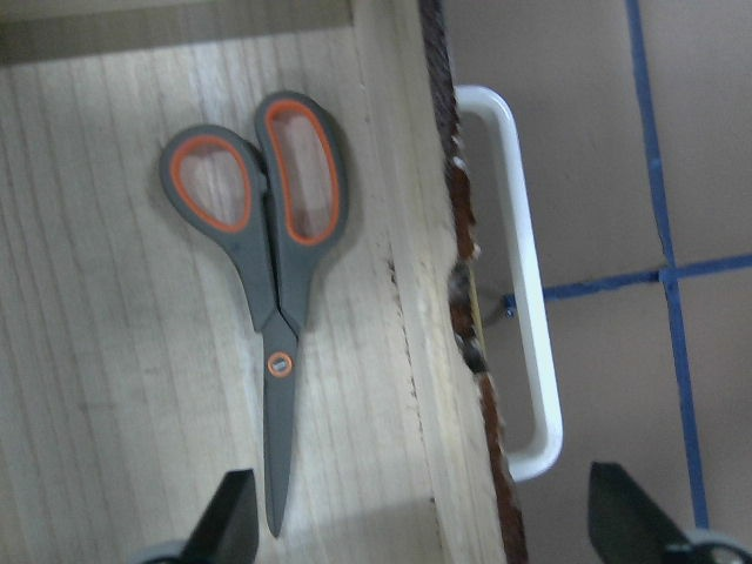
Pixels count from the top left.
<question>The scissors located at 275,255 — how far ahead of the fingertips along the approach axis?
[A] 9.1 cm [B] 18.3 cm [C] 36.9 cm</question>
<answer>A</answer>
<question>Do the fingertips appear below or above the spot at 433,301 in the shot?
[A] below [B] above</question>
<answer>A</answer>
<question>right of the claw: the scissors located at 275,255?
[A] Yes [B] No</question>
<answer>B</answer>
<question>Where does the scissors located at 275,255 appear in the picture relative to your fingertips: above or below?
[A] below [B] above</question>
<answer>B</answer>
